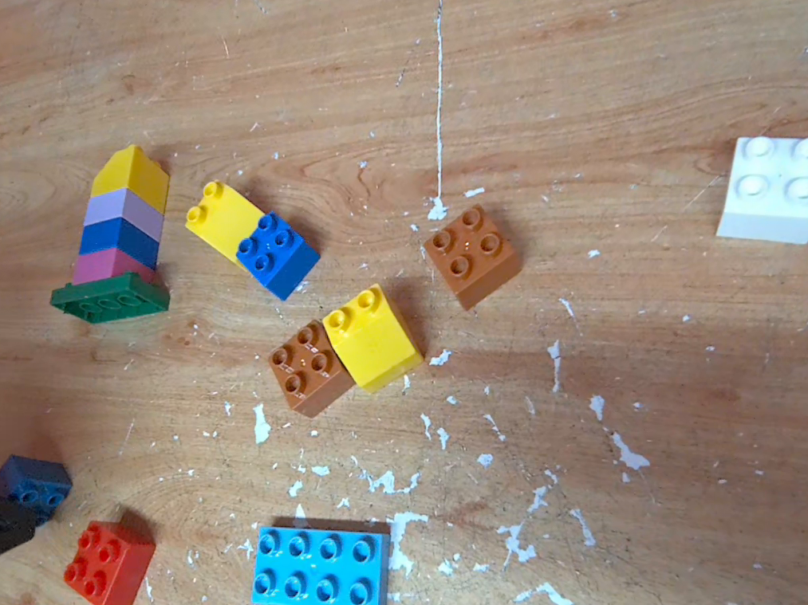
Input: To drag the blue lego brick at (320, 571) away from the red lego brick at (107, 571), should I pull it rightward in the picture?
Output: Yes.
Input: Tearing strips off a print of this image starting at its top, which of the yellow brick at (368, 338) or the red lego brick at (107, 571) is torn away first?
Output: The yellow brick.
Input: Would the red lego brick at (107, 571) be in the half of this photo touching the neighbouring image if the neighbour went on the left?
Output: Yes.
